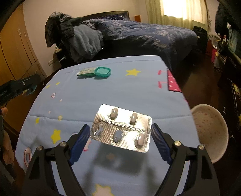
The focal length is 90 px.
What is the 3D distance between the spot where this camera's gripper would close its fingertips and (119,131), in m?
0.022

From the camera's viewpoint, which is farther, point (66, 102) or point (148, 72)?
point (148, 72)

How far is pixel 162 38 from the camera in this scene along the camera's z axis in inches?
17.90

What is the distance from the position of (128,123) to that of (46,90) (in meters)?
0.418

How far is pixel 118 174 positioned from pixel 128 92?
0.182 m

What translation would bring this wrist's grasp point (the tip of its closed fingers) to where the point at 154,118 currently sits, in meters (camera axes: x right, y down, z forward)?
(0.065, -0.002, 0.043)

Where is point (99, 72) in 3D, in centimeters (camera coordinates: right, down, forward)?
(-7.4, -9.5, 29.6)

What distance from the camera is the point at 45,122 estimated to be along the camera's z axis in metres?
0.204

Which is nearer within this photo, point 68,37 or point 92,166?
point 92,166

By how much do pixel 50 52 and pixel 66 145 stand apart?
90.48 inches

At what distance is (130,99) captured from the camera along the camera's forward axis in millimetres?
213

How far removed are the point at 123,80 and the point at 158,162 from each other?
8.96 inches

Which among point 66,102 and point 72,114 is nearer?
point 72,114

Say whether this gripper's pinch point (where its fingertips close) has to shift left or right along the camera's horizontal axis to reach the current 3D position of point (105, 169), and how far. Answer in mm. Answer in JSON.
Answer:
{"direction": "left", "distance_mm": 27}

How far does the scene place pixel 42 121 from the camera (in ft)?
0.678

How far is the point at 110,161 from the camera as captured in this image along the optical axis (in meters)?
0.130

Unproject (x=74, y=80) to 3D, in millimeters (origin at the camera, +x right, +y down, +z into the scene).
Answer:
(-181, -78, 325)

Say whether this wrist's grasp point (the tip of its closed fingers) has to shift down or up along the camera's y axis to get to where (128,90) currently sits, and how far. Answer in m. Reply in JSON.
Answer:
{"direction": "up", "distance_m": 0.061}

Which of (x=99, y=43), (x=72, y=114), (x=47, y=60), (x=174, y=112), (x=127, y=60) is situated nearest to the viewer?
(x=174, y=112)

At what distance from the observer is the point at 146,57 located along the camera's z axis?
0.360 m

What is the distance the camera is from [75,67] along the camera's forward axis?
0.413m

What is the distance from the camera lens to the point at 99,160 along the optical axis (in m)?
0.132

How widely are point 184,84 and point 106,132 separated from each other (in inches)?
44.19

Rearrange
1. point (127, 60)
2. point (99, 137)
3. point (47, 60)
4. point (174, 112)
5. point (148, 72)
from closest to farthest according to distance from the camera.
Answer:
point (99, 137) → point (174, 112) → point (148, 72) → point (127, 60) → point (47, 60)

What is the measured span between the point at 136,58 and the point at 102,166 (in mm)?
392

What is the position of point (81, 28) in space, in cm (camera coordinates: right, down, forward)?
(-36.2, -65.9, 59.6)

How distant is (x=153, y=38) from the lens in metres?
0.478
